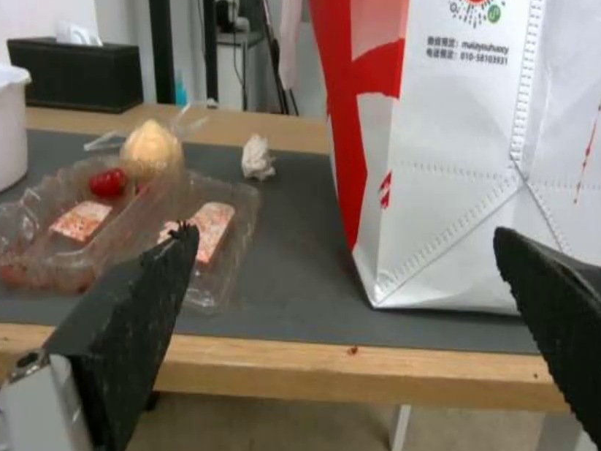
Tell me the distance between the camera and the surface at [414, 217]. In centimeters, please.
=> ~27 cm
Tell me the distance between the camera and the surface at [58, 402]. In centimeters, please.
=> ~6 cm
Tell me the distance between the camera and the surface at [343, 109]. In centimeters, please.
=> ~30 cm
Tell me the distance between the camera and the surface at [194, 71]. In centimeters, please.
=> ~135 cm
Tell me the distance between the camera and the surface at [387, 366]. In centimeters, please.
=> ~26 cm
